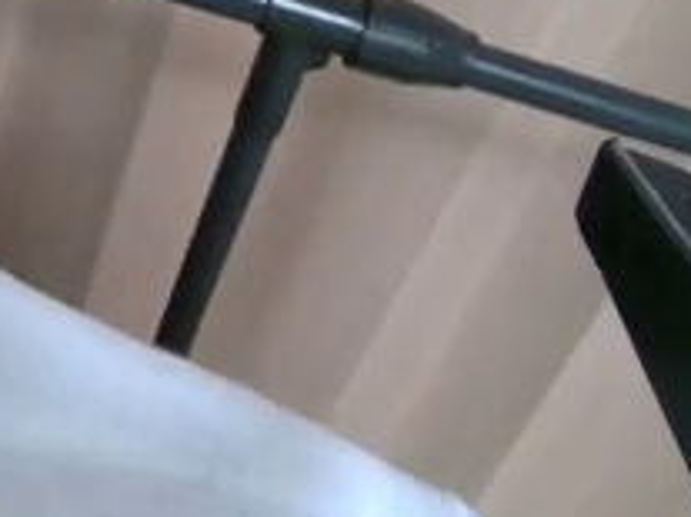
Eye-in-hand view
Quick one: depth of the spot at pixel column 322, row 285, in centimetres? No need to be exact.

81

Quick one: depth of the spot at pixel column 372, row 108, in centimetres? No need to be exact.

74

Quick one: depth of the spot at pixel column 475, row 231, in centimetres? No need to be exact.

79

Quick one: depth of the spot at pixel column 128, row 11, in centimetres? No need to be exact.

66

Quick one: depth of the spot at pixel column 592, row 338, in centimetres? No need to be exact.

86

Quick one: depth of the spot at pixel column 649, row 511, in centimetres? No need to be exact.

97

